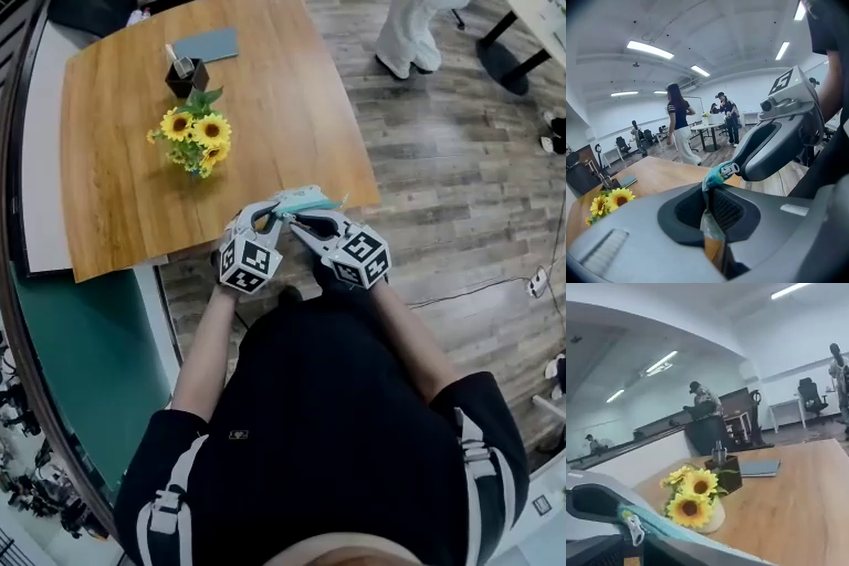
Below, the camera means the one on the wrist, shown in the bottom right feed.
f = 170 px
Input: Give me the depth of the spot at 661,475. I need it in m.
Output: ~1.027 metres.
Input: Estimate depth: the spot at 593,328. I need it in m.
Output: ~2.220 metres.
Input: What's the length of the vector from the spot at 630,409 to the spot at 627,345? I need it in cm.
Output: ~216.5 centimetres.
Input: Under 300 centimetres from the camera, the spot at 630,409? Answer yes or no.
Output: No.
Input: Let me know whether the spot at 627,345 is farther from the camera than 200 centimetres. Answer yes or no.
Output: Yes.
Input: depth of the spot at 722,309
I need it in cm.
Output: ~400.8 centimetres.
